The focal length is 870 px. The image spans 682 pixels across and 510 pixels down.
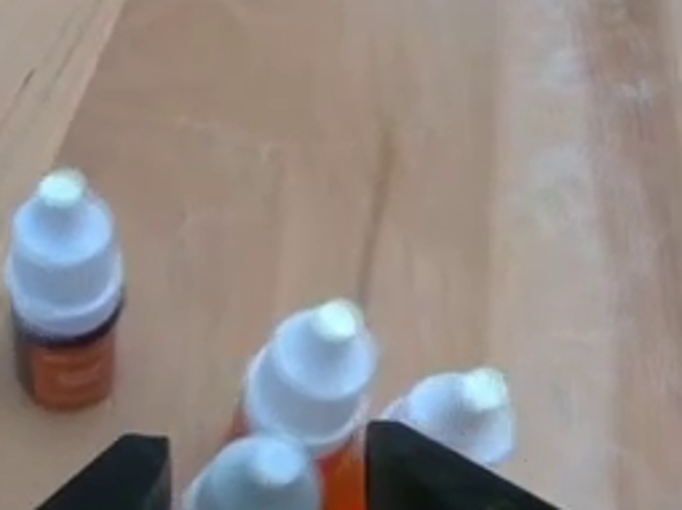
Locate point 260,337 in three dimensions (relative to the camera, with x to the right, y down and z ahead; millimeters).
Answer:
(-15, 16, 163)

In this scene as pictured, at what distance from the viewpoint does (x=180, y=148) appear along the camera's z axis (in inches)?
7.35

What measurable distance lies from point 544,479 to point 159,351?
2.83 inches

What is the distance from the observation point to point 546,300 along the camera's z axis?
0.185 metres

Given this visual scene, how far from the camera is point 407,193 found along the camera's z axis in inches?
7.62

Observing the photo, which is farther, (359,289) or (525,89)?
(525,89)

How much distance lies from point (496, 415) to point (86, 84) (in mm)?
124

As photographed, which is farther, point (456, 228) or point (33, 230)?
point (456, 228)

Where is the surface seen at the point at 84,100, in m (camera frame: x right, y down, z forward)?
(-0.057, -0.035, 0.189)

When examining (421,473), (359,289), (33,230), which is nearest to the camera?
(421,473)

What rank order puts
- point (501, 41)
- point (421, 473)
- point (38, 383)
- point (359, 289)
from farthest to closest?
point (501, 41)
point (359, 289)
point (38, 383)
point (421, 473)

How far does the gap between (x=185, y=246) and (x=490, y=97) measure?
0.088 metres

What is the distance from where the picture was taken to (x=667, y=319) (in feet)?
0.620

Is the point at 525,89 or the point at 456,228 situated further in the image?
the point at 525,89

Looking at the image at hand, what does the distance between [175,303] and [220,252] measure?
1.5cm

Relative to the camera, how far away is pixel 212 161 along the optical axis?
7.33 inches

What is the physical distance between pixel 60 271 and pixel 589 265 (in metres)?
0.118

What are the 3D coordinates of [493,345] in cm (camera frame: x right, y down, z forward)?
(2.8, 1.8, 17.4)

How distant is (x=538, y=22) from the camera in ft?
0.791

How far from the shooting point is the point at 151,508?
0.269 feet

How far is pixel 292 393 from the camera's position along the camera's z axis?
115 mm

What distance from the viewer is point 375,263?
180 millimetres

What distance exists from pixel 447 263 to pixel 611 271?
0.035 m
